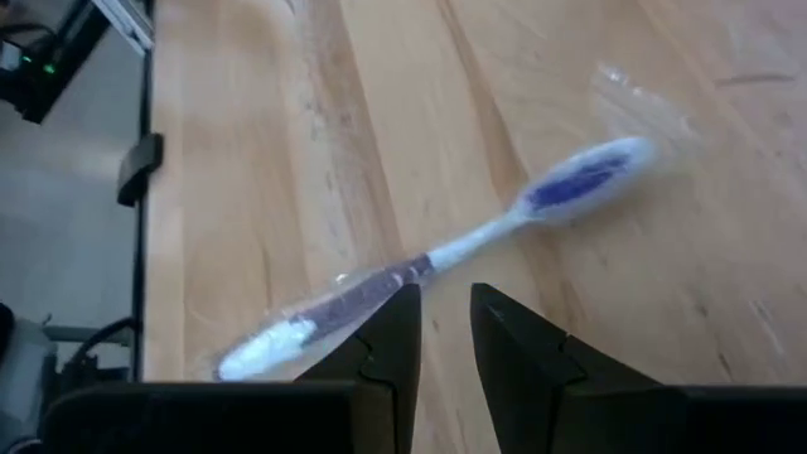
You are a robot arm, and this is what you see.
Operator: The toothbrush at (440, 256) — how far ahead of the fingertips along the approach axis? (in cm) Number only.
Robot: 2.3
